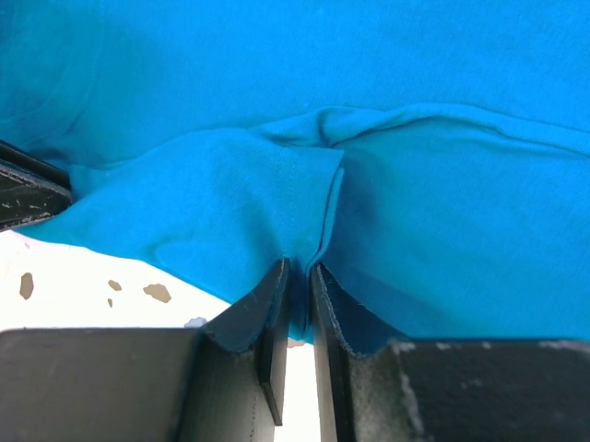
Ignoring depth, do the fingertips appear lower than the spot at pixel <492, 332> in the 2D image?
no
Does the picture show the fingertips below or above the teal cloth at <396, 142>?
below
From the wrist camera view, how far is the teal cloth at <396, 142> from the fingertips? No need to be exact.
~7 cm
